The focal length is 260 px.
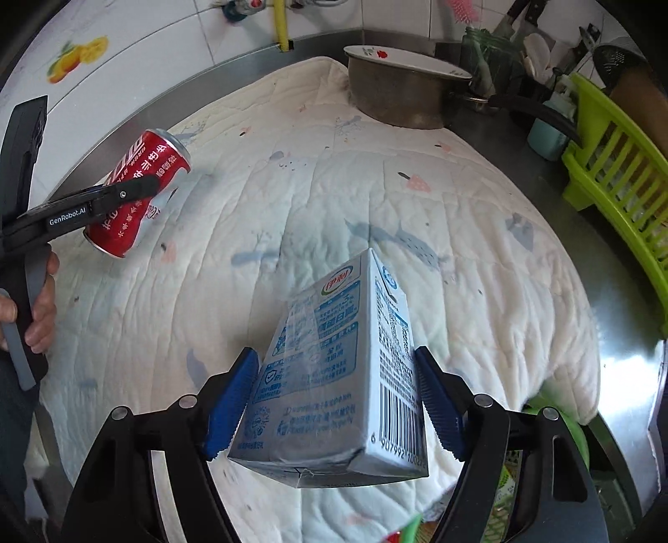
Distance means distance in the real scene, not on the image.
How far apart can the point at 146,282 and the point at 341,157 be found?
0.26 metres

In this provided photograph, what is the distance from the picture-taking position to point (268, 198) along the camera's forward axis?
25.1 centimetres

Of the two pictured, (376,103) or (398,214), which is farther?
(376,103)

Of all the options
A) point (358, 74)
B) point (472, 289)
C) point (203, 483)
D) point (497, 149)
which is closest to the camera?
point (203, 483)

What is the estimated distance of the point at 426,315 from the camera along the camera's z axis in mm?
183

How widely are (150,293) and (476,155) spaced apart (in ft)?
1.37

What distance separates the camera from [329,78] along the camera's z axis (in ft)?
1.17

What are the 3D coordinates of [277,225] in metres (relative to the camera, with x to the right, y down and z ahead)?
(-0.052, -0.055, 0.233)

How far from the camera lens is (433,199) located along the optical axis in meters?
0.23

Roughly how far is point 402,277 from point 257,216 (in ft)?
0.49

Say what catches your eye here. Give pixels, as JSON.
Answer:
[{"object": "green basket", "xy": [575, 434]}, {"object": "green dish rack", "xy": [618, 176]}, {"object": "blue-and-white milk carton", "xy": [342, 376]}]

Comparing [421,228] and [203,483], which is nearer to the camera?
[203,483]

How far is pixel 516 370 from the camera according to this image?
152 millimetres

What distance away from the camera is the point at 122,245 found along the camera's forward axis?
0.16m

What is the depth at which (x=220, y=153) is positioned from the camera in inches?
12.04

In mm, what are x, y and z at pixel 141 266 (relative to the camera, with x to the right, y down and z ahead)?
(-217, -20, 231)

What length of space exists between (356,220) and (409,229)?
48 millimetres

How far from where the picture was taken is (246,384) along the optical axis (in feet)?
0.32
